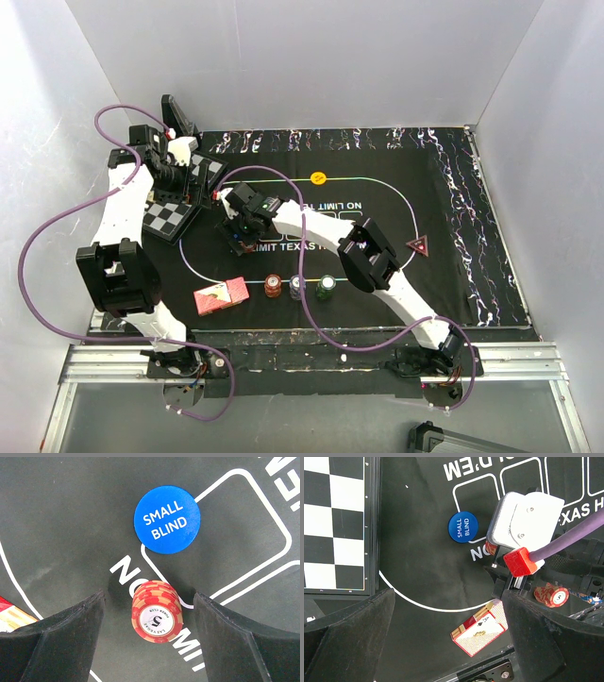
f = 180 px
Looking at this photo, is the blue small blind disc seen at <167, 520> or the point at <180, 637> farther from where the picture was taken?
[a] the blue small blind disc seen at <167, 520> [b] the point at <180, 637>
b
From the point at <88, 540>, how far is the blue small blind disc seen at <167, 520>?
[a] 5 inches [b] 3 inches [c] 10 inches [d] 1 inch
b
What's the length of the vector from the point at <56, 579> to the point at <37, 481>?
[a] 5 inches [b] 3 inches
b
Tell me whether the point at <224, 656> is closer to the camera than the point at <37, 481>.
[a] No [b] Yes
b
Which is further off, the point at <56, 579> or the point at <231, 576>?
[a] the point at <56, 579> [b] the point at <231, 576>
a
